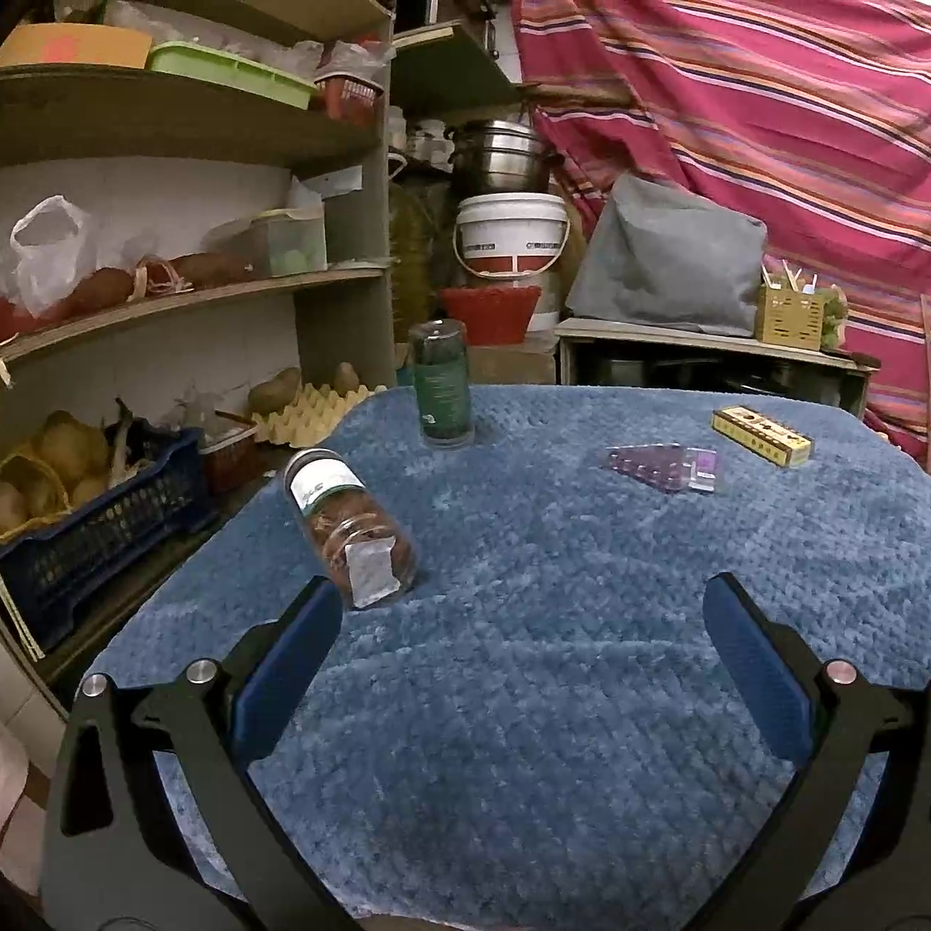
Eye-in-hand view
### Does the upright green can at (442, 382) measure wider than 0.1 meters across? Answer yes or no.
no

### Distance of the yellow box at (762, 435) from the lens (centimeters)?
It's roughly 43.5 centimeters from the lens.

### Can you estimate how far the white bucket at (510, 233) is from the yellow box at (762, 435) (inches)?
Somewhere around 33.8 inches.

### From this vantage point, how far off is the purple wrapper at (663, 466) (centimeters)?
I'd say 39.8 centimeters.

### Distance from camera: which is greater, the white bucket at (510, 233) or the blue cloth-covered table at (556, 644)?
The white bucket is the more distant one.

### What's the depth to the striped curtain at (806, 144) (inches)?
Depth: 34.8 inches.

